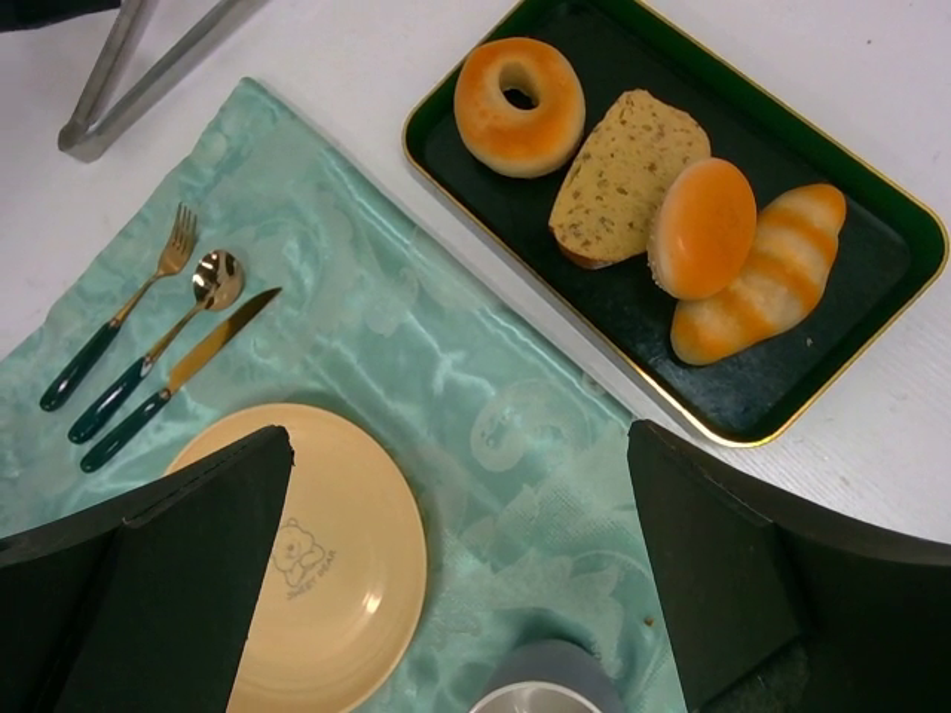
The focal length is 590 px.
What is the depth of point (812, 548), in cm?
6.6
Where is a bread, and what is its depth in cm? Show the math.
Location: (621, 171)
Opposite edges: (572, 258), (673, 109)
Size in the image = sqrt((673 - 572)**2 + (258 - 109)**2) = 180 px
True size ~ 11.3 cm
Distance from the camera = focal length * true size / size in the image = 590 * 11.3 / 180 = 37.0 cm
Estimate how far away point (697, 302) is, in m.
0.334
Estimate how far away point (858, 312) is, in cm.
35.0
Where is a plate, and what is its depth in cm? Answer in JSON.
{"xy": [338, 609], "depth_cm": 37.8}
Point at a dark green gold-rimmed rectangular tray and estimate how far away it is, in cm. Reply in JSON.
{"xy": [740, 400], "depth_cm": 35.5}
